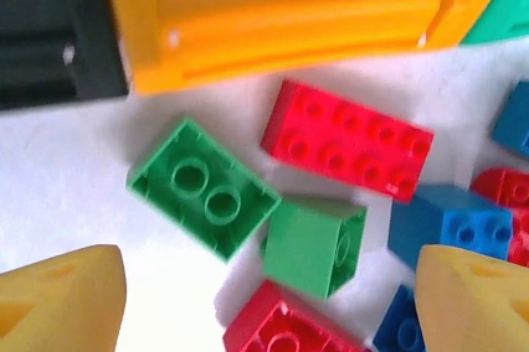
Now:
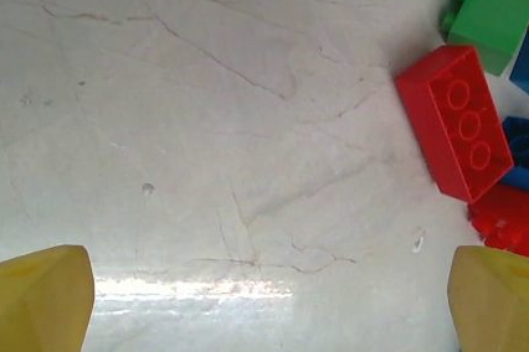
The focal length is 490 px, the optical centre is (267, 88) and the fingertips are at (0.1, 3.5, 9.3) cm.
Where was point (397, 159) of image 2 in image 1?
out of view
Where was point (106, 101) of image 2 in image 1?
out of view
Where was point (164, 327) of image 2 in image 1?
out of view
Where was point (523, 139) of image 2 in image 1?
[411, 324]
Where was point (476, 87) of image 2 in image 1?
[302, 333]
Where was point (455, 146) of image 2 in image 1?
out of view
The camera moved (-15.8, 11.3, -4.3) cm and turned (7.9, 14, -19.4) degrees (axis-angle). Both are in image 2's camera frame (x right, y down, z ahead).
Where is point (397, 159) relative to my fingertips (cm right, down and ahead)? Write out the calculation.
In image 1: out of view, so can't triangulate
Estimated depth ≈ 22.4 cm
Right of the camera = (x - centre x) × depth / focal length = (397 - 267) × 22.4 / 490 = 5.9 cm
Down from the camera = (y - centre y) × depth / focal length = (159 - 88) × 22.4 / 490 = 3.2 cm
Offset = (right, down, depth) - fingertips = (5.9, 3.2, 22.4) - (0.1, 3.5, 9.3) = (5.8, -0.3, 13.1) cm
Between the fingers? no
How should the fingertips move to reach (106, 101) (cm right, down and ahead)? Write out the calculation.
In image 1: out of view, so can't triangulate
Estimated depth ≈ 16.4 cm
Right of the camera = (x - centre x) × depth / focal length = (106 - 267) × 16.4 / 490 = -5.4 cm
Down from the camera = (y - centre y) × depth / focal length = (101 - 88) × 16.4 / 490 = 0.4 cm
Offset = (right, down, depth) - fingertips = (-5.4, 0.4, 16.4) - (0.1, 3.5, 9.3) = (-5.5, -3.1, 7.1) cm
Between the fingers? no
